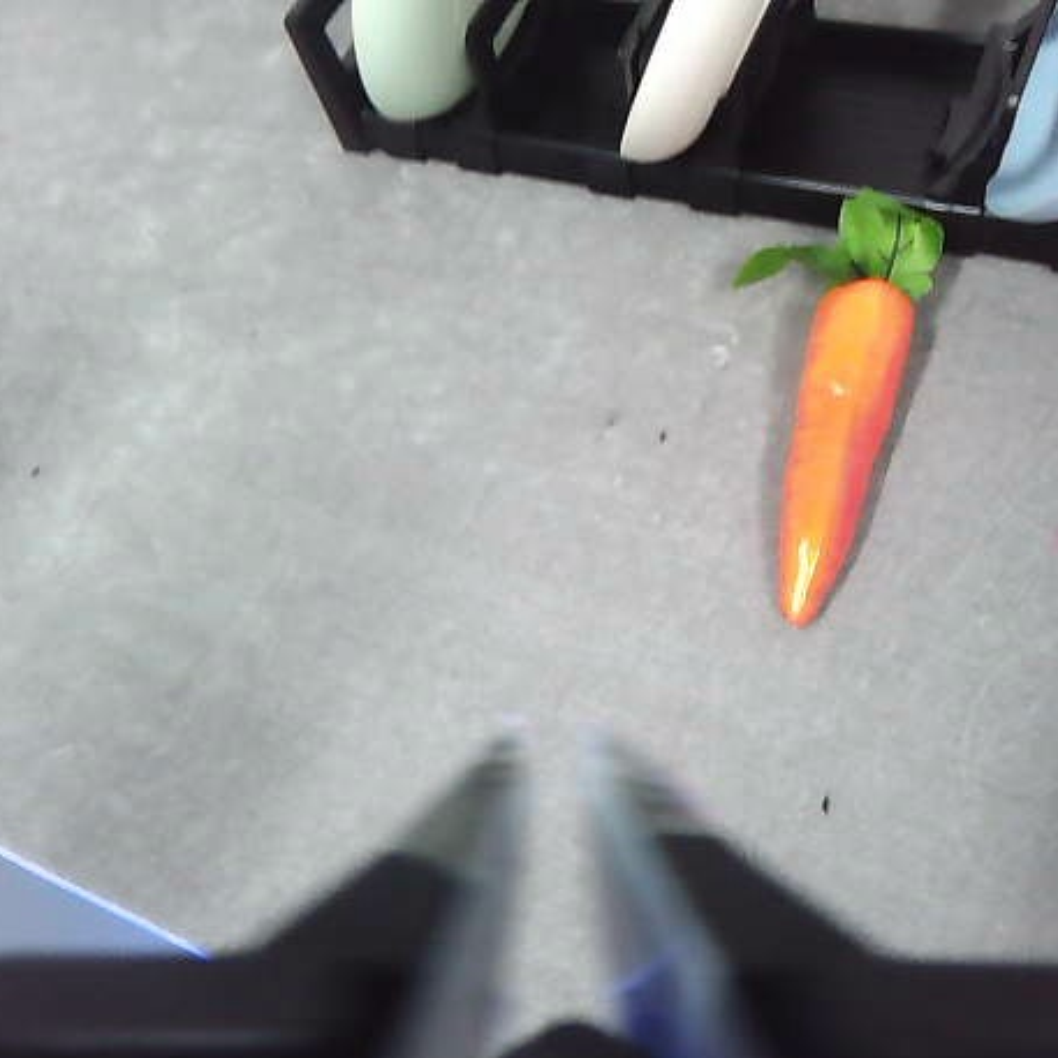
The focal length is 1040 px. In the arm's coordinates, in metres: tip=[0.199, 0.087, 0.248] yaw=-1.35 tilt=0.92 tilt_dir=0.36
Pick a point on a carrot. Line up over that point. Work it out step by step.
Carrot: at (880, 260)
Spot straight below the gripper: (676, 1006)
Offset right in the picture: about 0.098 m
Offset up in the picture: about 0.272 m
Picture right, in the arm's axes = (cos(yaw), sin(yaw)) = (cos(-1.35), sin(-1.35)) = (0.219, -0.976)
Picture up, in the arm's axes = (-sin(yaw), cos(yaw)) = (0.976, 0.219)
Move = offset right * picture right + offset up * picture up = 0.098 * (0.219, -0.976) + 0.272 * (0.976, 0.219) = (0.287, -0.036) m
New position = tip + move = (0.199, 0.087) + (0.287, -0.036) = (0.486, 0.051) m
Length of the move = sqrt(0.287^2 + (-0.036)^2) = 0.289 m
Already lined up (within 0.02 m)? 0.289 >= 0.02, so no
